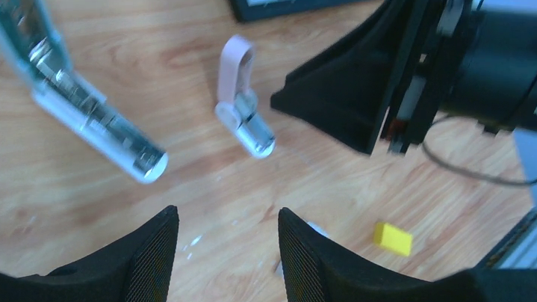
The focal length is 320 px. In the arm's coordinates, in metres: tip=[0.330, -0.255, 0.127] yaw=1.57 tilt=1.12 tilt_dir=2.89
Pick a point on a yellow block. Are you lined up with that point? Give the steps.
Yellow block: at (393, 238)
Spot straight below the gripper: (160, 219)
Error right in the image ~ 0.260 m
Error up in the image ~ -0.013 m
Image right, in the arm's axes = (cos(yaw), sin(yaw)) = (cos(1.57), sin(1.57)) = (0.001, 1.000)
Image up, in the arm's axes = (-sin(yaw), cos(yaw)) = (-1.000, 0.001)
Move = error right * image right + error up * image up = 0.260 * (0.001, 1.000) + (-0.013) * (-1.000, 0.001) = (0.013, 0.260) m
Target = tip + move = (0.330, -0.255) + (0.013, 0.260) = (0.343, 0.005) m
Length of the move = sqrt(0.013**2 + 0.260**2) = 0.260 m
Lined up (within 0.02 m)? 0.260 >= 0.02, so no
